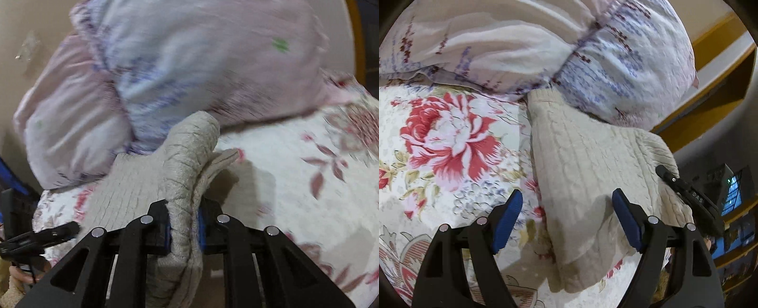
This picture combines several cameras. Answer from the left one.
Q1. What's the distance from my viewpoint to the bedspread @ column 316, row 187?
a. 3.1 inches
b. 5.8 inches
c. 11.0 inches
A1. b

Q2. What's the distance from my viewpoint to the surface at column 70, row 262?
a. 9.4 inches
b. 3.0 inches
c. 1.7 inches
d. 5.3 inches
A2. c

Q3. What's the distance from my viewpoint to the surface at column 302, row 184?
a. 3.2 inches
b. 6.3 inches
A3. b

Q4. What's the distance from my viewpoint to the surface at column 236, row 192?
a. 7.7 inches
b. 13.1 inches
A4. a

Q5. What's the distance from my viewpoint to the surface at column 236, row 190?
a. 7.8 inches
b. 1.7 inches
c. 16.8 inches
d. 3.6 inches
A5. a

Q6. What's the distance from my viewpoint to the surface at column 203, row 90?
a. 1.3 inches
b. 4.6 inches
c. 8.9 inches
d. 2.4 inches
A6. c

